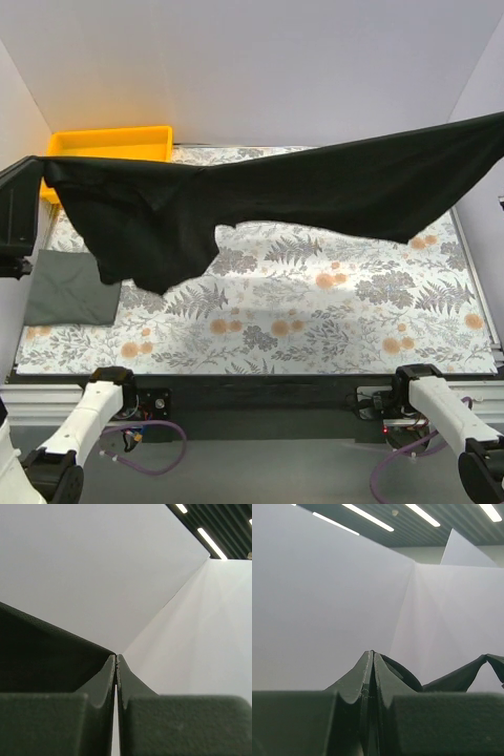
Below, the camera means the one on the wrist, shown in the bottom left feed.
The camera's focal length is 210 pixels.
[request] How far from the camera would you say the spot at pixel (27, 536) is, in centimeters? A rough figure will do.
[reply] 64 centimeters
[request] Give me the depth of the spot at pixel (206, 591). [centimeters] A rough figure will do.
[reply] 64 centimeters
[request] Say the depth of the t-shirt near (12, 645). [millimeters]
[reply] 145 millimeters
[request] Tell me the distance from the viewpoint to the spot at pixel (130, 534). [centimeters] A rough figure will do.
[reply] 70 centimeters
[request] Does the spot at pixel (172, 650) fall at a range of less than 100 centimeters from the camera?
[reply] yes
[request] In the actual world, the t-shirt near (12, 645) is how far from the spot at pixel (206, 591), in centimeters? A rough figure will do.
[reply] 60 centimeters
